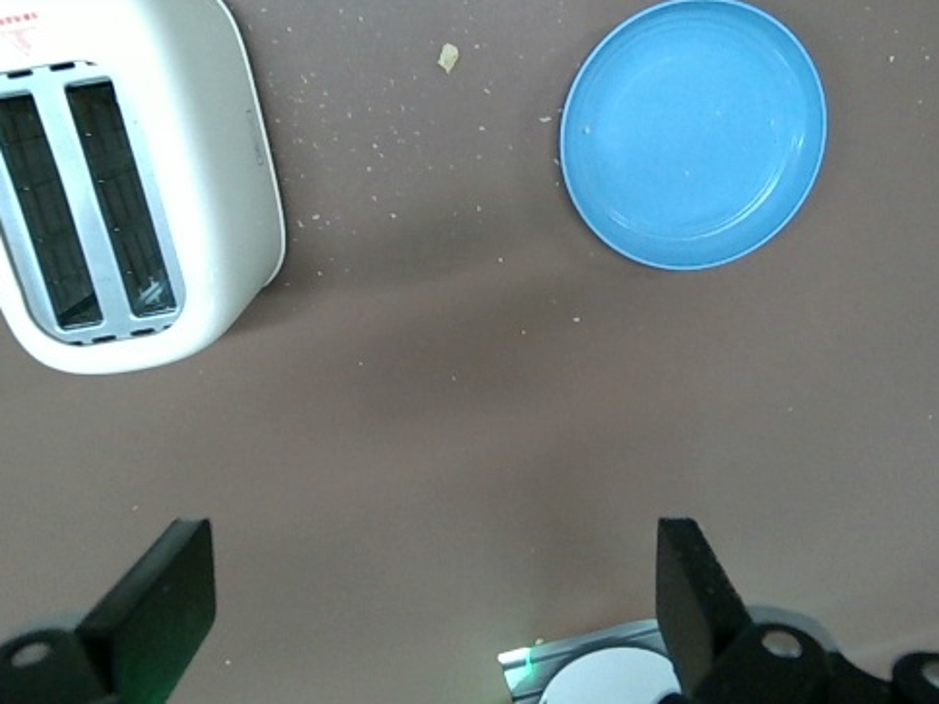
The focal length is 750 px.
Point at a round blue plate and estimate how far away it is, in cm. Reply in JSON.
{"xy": [695, 132], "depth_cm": 56.6}
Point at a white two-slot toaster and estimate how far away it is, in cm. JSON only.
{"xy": [99, 165], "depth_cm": 41.4}
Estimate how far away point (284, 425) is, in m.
0.61
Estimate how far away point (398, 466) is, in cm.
62.8
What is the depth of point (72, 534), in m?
0.63
